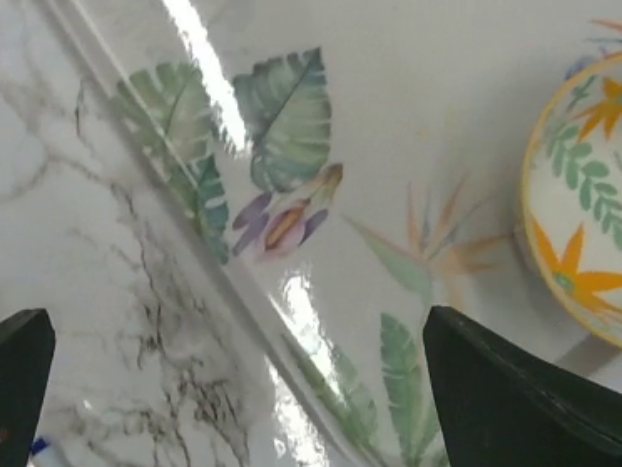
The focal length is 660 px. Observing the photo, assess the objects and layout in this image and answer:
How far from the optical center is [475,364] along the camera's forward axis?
117 mm

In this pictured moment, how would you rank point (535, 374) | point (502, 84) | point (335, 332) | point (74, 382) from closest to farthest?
point (535, 374), point (74, 382), point (335, 332), point (502, 84)

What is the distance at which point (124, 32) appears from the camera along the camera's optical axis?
0.289 metres

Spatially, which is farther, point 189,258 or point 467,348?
point 189,258

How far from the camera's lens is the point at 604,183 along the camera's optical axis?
0.319m

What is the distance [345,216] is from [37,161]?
0.139 meters

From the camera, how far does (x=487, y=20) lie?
0.326 metres

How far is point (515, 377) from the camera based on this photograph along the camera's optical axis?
0.103 meters

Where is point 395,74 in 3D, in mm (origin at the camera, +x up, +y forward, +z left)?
(75, 313, -39)

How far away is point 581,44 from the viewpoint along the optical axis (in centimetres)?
33.6

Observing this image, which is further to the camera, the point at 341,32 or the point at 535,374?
the point at 341,32

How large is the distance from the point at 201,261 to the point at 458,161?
12.9 centimetres

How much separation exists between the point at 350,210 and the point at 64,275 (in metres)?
0.130

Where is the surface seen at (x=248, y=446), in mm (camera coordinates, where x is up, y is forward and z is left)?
(-93, 284, 28)

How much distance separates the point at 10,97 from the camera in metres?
0.281

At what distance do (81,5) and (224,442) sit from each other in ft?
0.668

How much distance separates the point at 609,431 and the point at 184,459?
22.8cm

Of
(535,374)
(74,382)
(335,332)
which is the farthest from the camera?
(335,332)

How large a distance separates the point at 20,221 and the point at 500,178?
220 millimetres

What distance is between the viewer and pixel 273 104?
29.9cm

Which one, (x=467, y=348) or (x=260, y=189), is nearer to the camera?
(x=467, y=348)

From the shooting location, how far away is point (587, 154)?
1.037 ft

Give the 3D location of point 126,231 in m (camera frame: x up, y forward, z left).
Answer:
(0.001, 0.285, 0.082)
